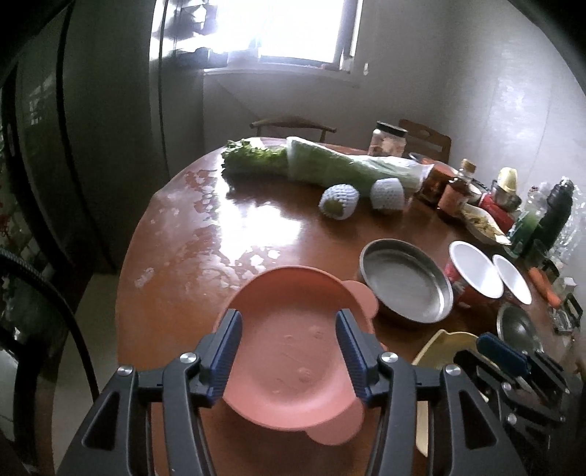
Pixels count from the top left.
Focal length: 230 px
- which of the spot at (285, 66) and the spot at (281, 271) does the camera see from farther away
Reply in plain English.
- My answer is the spot at (285, 66).
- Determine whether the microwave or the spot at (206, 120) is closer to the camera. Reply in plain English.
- There isn't a microwave in this view.
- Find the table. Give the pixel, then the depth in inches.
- (183, 256), 10.1 inches
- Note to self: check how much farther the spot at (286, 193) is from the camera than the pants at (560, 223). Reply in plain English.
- This photo doesn't show any pants.
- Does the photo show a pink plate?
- Yes
